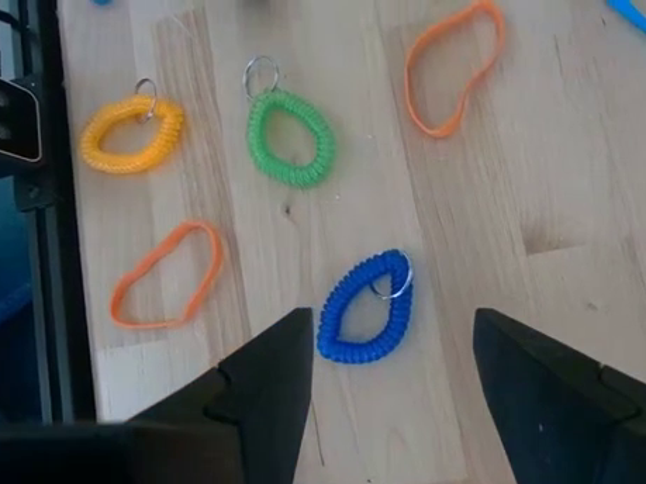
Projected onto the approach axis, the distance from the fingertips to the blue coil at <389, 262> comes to 0.106 m.
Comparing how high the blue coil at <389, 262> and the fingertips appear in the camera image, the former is higher.
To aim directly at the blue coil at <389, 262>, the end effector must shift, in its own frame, down.
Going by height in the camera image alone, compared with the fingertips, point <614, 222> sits higher.
